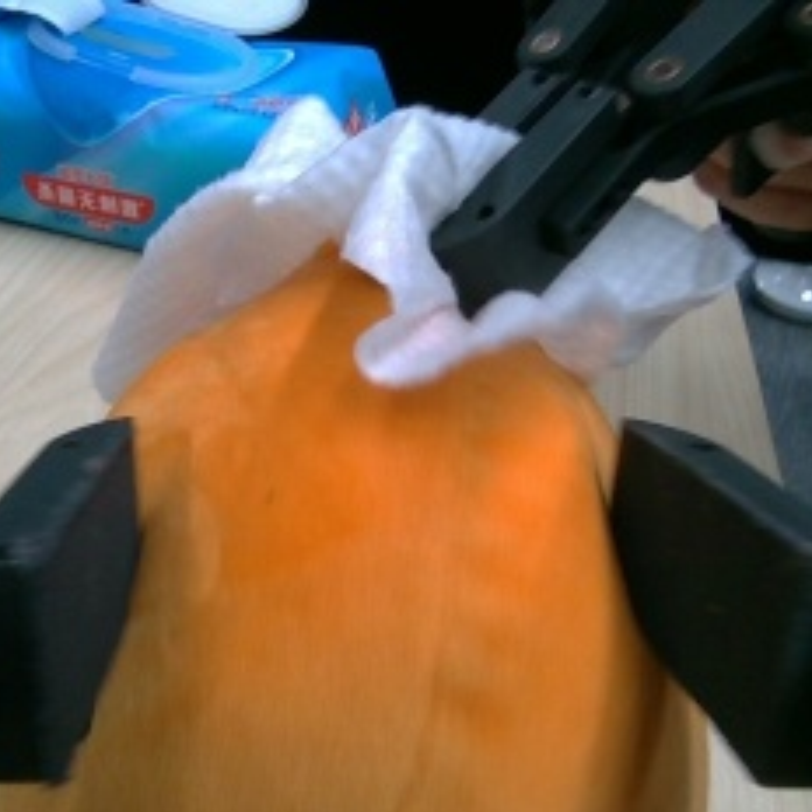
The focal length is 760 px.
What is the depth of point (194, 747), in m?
0.076
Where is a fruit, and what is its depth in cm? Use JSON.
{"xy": [372, 579], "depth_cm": 9.6}
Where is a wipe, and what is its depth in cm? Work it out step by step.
Position in the image: (337, 194)
Endpoints: (413, 111), (428, 376)
Size in the image = √((428 - 413)² + (376 - 111)²) = 265 px
Actual size ≈ 3.9 cm
Depth = focal length · actual size / size in the image = 760 · 3.9 / 265 = 11.2 cm
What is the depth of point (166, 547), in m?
0.089
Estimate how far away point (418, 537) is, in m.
0.099
